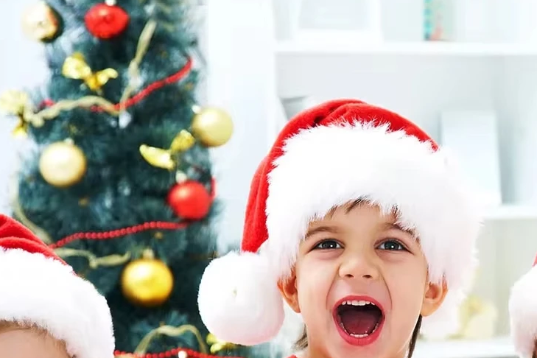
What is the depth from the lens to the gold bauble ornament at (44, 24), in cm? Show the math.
Opposite edges: (41, 1), (41, 42)
True size across the line of sight ≈ 10.0 cm
Size in the image = 42 - 1 = 41 px
Focal length ≈ 1060 px
Depth = focal length × true size / size in the image = 1060 × 10.0 / 41 = 258.5 cm
